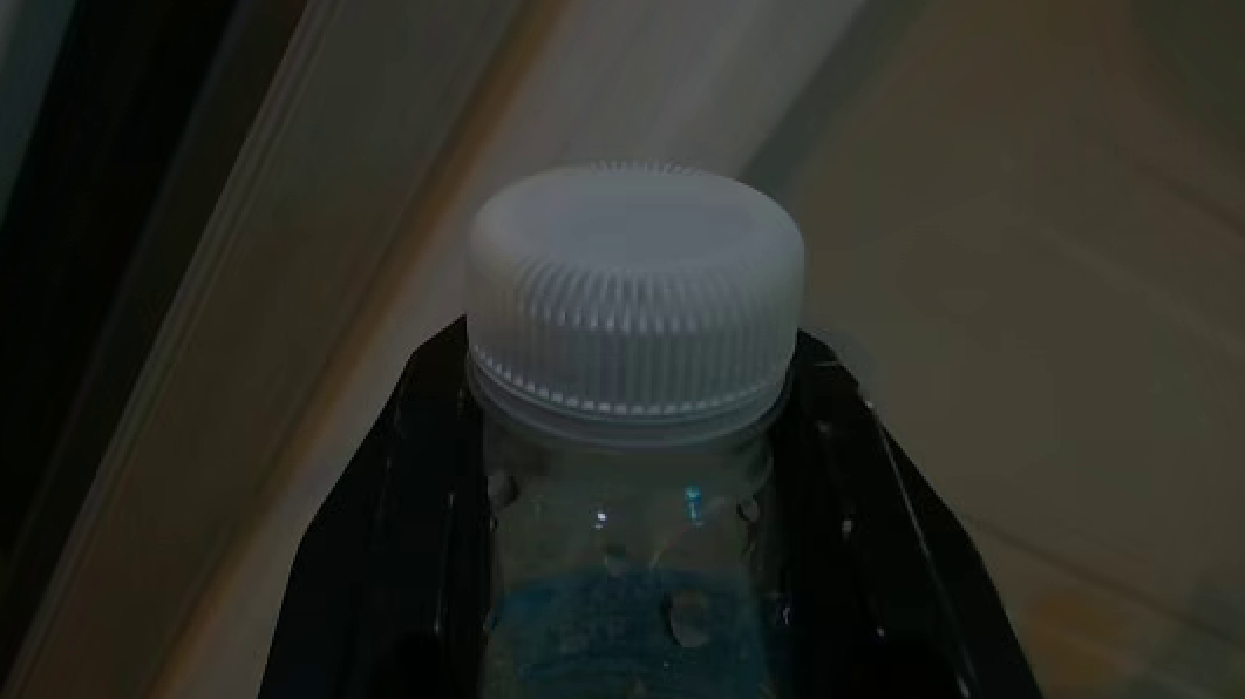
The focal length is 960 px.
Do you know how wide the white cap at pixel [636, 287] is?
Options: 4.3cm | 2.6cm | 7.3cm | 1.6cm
2.6cm
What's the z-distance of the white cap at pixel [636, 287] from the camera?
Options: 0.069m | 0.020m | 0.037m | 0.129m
0.069m
